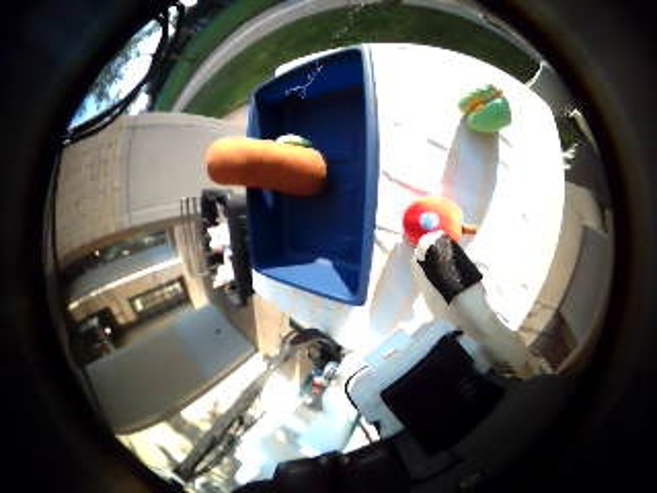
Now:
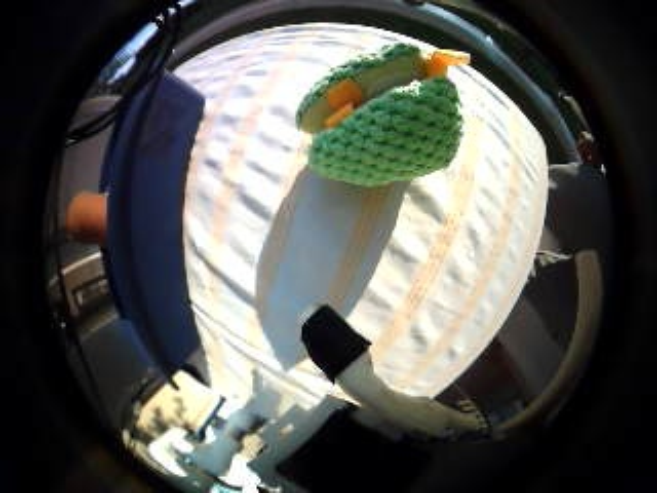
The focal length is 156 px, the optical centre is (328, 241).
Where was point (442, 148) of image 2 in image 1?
[507, 119]
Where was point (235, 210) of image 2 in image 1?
[423, 147]
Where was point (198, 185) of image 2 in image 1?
[387, 136]
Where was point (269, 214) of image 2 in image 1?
[445, 148]
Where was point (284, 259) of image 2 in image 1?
[456, 171]
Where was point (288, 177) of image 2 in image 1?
[451, 131]
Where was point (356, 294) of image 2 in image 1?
[491, 187]
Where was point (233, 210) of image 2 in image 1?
[421, 148]
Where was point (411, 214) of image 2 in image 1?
[502, 148]
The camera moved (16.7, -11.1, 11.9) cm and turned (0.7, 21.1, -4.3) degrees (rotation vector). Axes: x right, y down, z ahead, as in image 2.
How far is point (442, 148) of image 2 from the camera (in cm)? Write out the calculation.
In image 1: (507, 119)
Lens distortion: too large to triangulate
Depth by eye ≈ 5.3 cm
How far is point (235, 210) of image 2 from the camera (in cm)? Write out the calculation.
In image 1: (423, 147)
Lens distortion: too large to triangulate
Depth by eye ≈ 12.9 cm
